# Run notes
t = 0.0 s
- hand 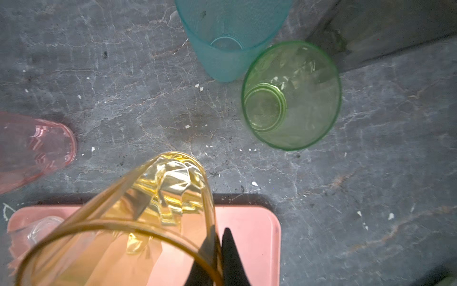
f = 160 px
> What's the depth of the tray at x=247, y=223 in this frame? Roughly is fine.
About 23cm.
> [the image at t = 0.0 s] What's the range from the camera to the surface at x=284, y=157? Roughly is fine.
About 23cm.
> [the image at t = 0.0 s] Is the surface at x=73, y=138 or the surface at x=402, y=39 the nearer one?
The surface at x=402, y=39.
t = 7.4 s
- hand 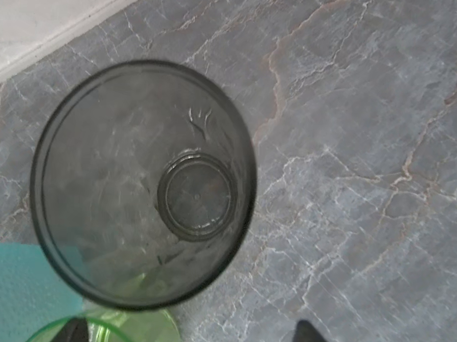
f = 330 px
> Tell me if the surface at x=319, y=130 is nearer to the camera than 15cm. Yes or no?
No.
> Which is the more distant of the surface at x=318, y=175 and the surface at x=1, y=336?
The surface at x=318, y=175.
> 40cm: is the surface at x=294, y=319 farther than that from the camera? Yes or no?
No.
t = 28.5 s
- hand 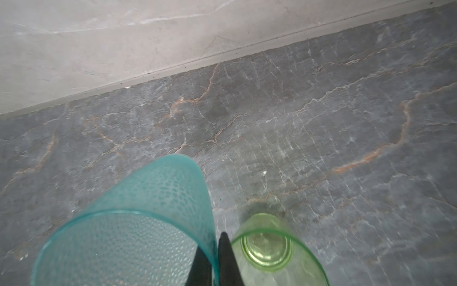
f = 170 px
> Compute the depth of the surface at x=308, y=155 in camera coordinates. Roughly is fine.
About 22cm.
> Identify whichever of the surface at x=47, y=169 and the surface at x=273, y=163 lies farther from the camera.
The surface at x=47, y=169.
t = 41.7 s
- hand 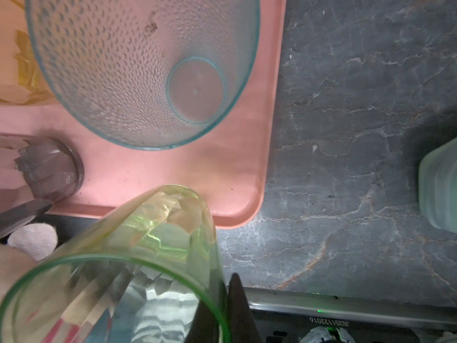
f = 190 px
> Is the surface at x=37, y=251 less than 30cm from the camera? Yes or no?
Yes.
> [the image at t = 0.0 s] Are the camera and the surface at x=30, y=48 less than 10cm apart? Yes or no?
No.
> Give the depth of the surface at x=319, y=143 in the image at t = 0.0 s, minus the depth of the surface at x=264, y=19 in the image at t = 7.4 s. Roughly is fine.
-4cm.
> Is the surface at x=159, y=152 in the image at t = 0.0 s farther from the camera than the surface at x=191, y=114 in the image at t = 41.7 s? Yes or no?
Yes.
